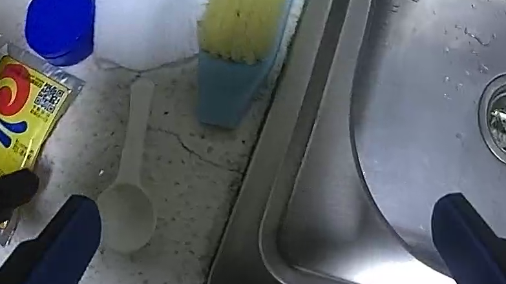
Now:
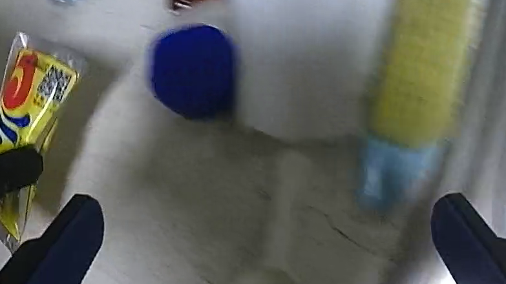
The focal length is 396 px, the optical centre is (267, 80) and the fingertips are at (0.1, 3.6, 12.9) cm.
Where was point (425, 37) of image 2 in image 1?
out of view
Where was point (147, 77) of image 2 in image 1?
[24, 32]
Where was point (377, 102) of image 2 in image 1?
[207, 24]
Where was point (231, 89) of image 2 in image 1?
[89, 31]
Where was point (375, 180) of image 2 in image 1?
[211, 95]
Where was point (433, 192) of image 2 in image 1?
[270, 104]
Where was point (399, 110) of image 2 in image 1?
[224, 25]
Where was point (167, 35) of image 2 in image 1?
out of view
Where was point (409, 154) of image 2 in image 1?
[236, 66]
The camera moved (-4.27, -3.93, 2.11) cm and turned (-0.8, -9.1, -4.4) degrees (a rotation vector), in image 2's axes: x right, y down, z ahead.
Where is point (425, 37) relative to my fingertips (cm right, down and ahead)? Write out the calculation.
In image 1: out of view, so can't triangulate
Depth ≈ 16.2 cm
Right of the camera ≈ 6.9 cm
Down from the camera ≈ -1.9 cm
From the fingertips = (right, down, depth) − fingertips = (6.9, -1.9, 16.2) − (0.1, 3.6, 12.9) = (6.8, -5.5, 3.3) cm
Between the fingers? no
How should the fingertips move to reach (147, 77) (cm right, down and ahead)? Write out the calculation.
In image 1: (24, 32)
Lens distortion: too large to triangulate
Depth ≈ 21.1 cm
Right of the camera ≈ -6.6 cm
Down from the camera ≈ -0.2 cm
From the fingertips = (right, down, depth) − fingertips = (-6.6, -0.2, 21.1) − (0.1, 3.6, 12.9) = (-6.7, -3.8, 8.2) cm
Between the fingers? no
